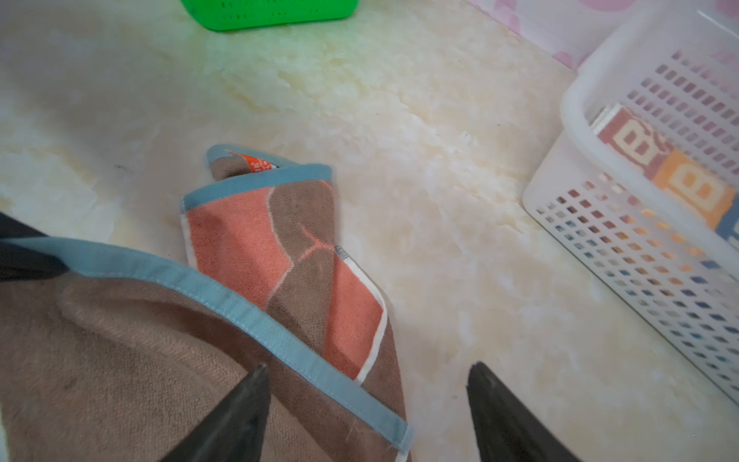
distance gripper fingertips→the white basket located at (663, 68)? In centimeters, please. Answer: 41.9
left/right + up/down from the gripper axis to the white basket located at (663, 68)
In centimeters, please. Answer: right by 31.6 / up by 10.9
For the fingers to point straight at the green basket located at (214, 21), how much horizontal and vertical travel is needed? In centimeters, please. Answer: left by 15.9 / up by 15.0
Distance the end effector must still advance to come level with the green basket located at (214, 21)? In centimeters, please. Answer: 27.8
